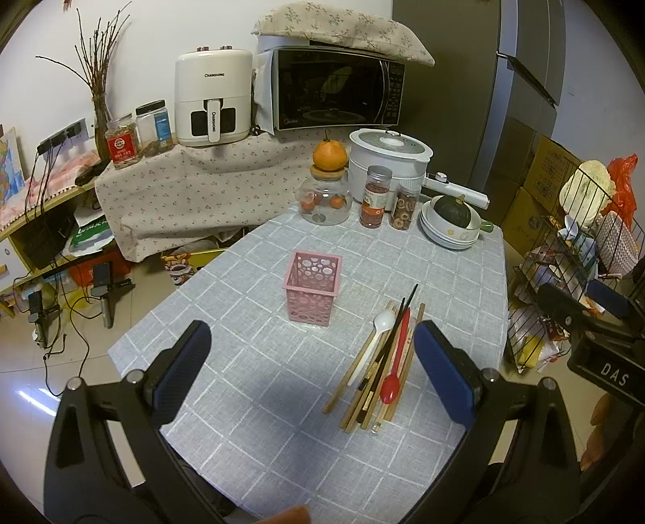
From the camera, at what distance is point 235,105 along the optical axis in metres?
0.58

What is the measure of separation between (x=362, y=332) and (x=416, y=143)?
55.4cm

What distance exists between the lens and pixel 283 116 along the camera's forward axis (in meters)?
0.60

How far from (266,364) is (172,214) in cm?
55.4

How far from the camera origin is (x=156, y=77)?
0.57m

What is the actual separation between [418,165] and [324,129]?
33.3 centimetres

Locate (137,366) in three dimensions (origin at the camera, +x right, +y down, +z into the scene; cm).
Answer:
(-29.6, 18.9, 31.1)

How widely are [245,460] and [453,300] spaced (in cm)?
47.0

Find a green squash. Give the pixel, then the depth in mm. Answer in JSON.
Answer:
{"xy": [453, 222], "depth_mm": 514}

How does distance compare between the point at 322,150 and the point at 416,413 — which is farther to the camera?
the point at 322,150

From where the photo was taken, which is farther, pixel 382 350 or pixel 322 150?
pixel 322 150

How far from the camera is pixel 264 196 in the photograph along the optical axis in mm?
771

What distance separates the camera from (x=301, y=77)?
1.784ft

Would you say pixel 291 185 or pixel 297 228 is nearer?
pixel 297 228

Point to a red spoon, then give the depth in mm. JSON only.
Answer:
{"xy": [390, 389], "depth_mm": 307}

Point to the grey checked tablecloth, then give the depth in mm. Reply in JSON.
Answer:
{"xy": [250, 383], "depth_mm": 323}

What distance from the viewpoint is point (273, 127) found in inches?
25.07

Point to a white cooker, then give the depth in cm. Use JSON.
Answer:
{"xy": [387, 161], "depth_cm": 54.8}

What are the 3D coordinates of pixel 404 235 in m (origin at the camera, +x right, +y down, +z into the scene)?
(0.235, -0.049, 0.592)

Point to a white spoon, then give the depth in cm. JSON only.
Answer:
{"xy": [381, 325], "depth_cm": 39.5}

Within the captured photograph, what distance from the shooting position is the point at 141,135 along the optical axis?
0.53 m

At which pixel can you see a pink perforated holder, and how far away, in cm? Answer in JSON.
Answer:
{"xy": [313, 291], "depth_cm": 33.6}

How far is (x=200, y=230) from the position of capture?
0.73 metres
